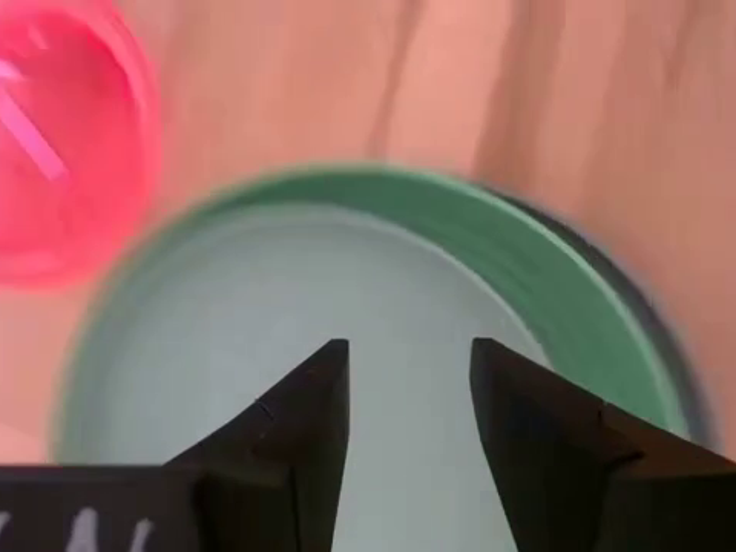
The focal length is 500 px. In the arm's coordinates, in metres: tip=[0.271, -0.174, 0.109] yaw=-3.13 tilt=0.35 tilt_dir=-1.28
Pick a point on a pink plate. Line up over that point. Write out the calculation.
Pink plate: pixel (17, 151)
Going straight down, the gripper lands at: (410, 321)
Gap right in the image ≈ -0.201 m
Gap up in the image ≈ 0.084 m
Image right, in the arm's axes = (cos(yaw), sin(yaw)) = (cos(-3.13), sin(-3.13)) = (-1.000, -0.012)
Image up, in the arm's axes = (-sin(yaw), cos(yaw)) = (0.012, -1.000)
Move = gap right * image right + gap up * image up = -0.201 * (-1.000, -0.012) + 0.084 * (0.012, -1.000) = (0.202, -0.082) m
New position = tip + move = (0.271, -0.174) + (0.202, -0.082) = (0.473, -0.256) m
Distance to move = sqrt(0.202^2 + (-0.082)^2) = 0.218 m
Lined up to begin with (within 0.02 m)? 0.218 >= 0.02, so no
